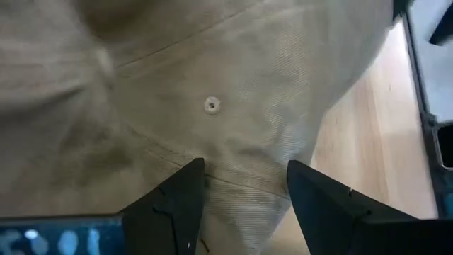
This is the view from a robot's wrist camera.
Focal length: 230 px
[INFO] small eyelet (x, y): column 211, row 106
